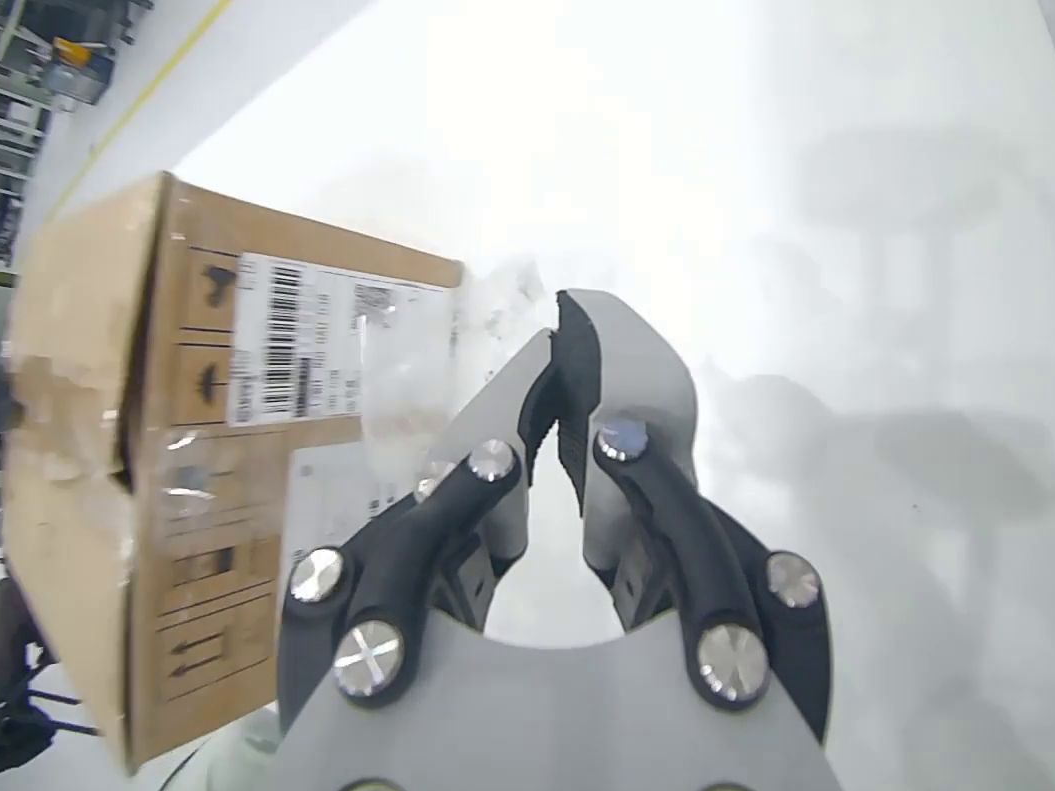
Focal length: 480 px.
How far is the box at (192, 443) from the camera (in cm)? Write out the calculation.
Real size ≈ 23.7 cm
Edges: (104, 736), (264, 209)
Size in pixels = sqrt((264 - 104)^2 + (736 - 209)^2) = 551 px
Depth = focal length * real size / size in pixels = 480 * 23.7 / 551 = 20.6 cm
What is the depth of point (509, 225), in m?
0.299
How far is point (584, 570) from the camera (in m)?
0.249
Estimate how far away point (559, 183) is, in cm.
28.1
